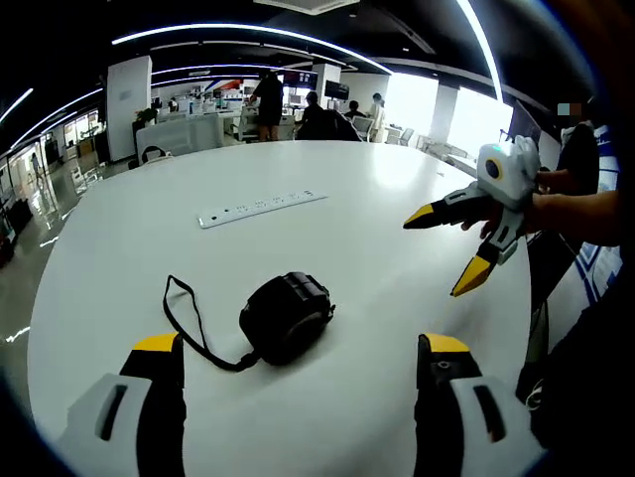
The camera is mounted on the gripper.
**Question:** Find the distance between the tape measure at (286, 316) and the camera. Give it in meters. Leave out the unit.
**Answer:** 0.158

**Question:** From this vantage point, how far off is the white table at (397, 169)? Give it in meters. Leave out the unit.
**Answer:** 0.875

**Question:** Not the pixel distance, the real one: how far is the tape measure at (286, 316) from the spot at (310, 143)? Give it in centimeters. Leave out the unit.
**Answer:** 105.6

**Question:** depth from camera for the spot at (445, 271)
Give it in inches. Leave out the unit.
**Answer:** 13.5

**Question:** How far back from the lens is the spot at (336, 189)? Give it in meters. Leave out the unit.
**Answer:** 0.562

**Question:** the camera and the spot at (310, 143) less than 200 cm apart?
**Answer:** Yep.

